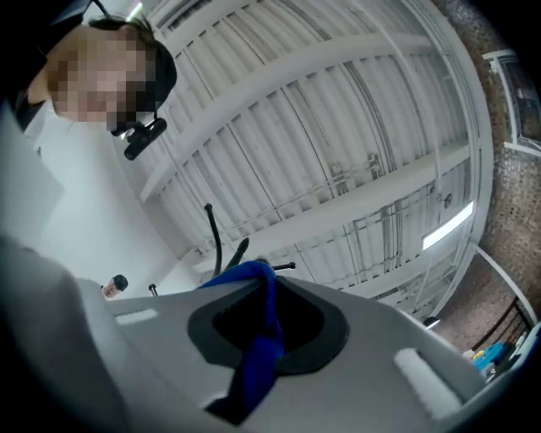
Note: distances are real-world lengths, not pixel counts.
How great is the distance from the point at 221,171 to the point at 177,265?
1837 mm

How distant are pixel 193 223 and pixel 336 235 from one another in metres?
2.411

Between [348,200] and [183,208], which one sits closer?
[348,200]

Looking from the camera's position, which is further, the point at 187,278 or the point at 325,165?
the point at 187,278

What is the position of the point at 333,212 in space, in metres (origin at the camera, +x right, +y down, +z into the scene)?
(0.648, -0.020, 1.295)

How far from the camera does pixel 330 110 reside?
3.603ft

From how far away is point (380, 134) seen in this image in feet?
3.511

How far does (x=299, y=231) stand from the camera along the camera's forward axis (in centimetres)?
138.8

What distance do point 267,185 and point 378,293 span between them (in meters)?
2.720

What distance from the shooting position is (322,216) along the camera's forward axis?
136.9cm

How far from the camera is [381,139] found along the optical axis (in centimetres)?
109.1

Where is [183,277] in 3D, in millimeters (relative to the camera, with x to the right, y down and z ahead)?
(-1615, 1144, 1886)

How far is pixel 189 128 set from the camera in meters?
1.116

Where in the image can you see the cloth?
[261,338]

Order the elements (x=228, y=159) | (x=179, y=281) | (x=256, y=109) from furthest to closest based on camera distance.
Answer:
(x=179, y=281)
(x=228, y=159)
(x=256, y=109)

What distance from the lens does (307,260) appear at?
6.614 ft

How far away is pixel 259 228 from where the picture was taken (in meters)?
1.904

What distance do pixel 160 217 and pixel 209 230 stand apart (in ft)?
3.356
